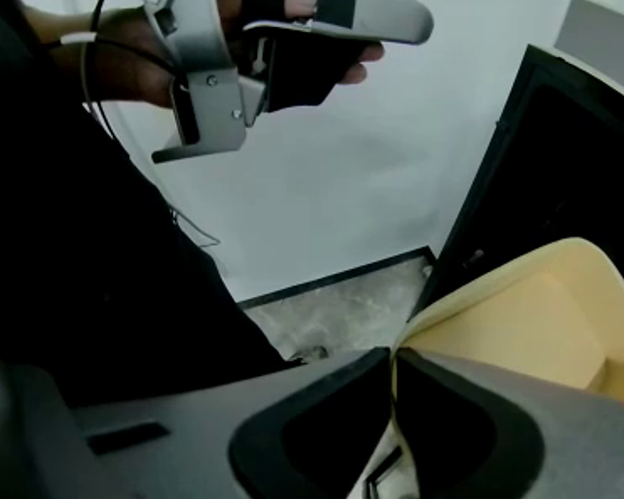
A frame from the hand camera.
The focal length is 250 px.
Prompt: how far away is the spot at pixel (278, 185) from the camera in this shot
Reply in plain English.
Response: The depth is 28.0 inches.

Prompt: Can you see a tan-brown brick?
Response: No.

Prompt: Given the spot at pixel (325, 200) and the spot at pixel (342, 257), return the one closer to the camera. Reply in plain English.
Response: The spot at pixel (325, 200) sits closer.

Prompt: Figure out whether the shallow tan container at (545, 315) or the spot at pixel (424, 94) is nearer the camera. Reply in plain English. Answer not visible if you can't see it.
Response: Looks like the shallow tan container at (545, 315).

